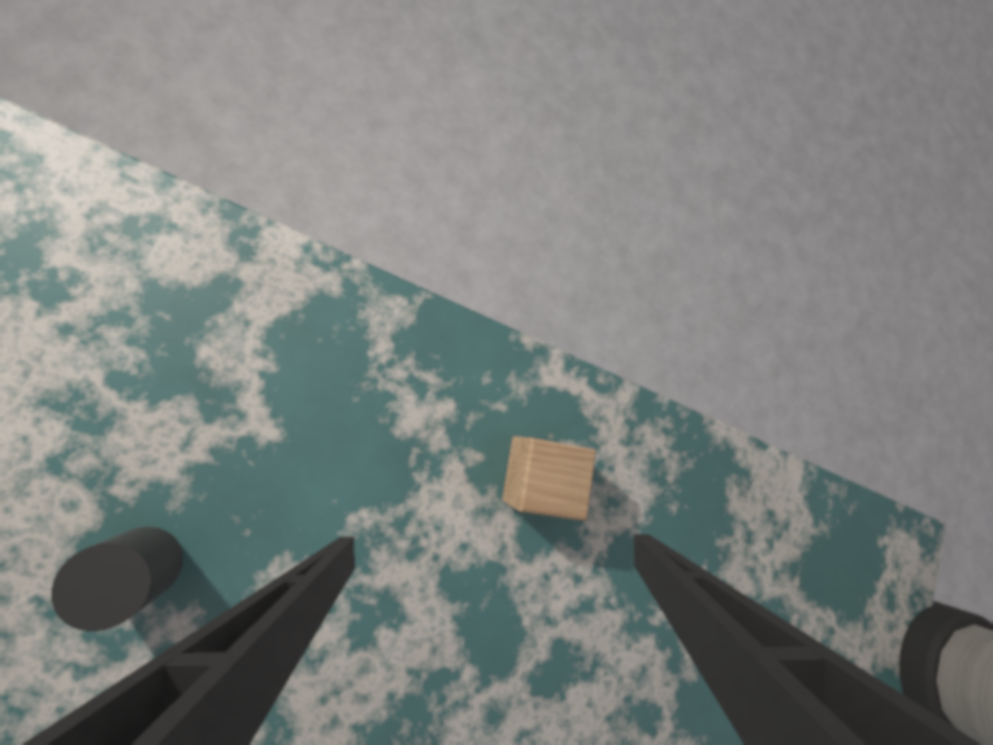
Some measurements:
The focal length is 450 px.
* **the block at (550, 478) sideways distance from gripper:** right: 3.0 cm
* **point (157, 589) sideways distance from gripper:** left: 15.6 cm
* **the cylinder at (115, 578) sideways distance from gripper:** left: 16.6 cm
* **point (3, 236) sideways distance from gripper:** left: 25.2 cm
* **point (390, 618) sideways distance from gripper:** left: 5.9 cm
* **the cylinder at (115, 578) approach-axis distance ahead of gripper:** 6.4 cm
